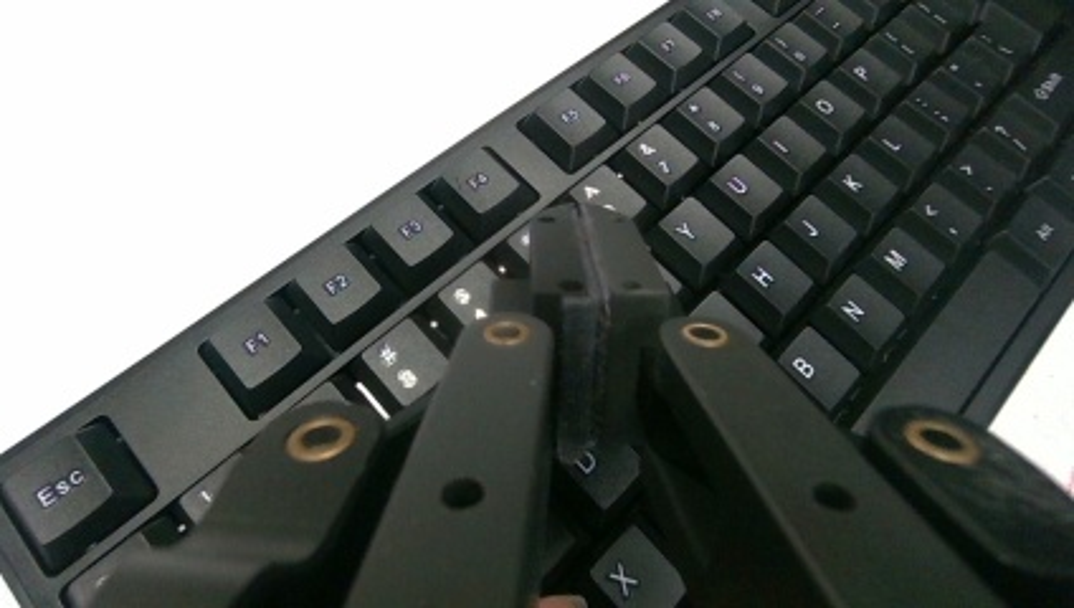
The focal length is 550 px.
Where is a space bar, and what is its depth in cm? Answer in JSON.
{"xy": [946, 366], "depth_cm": 11.7}
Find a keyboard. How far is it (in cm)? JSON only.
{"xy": [733, 241], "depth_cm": 12.3}
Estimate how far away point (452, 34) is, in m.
0.170
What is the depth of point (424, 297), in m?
0.114
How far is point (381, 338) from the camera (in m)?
0.109
